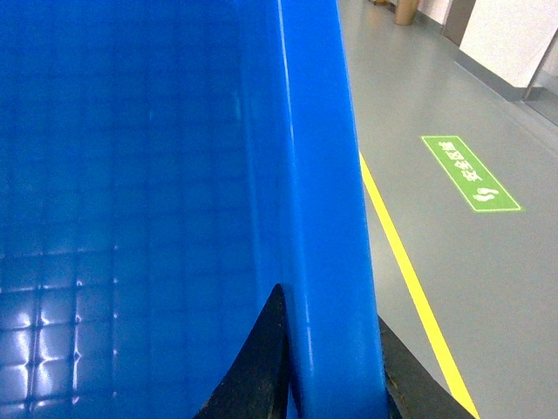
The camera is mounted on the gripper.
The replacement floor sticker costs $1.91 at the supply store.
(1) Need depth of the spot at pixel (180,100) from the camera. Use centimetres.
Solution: 23.9
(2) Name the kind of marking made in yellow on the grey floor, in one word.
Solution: line
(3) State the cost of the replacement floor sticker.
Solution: $1.91
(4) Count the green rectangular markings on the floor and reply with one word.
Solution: one
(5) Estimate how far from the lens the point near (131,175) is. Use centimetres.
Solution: 22.6
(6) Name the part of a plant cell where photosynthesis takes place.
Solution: the chloroplast
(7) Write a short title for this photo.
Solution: Large blue surface above grey floor
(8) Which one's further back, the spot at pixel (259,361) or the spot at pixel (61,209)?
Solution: spot at pixel (61,209)
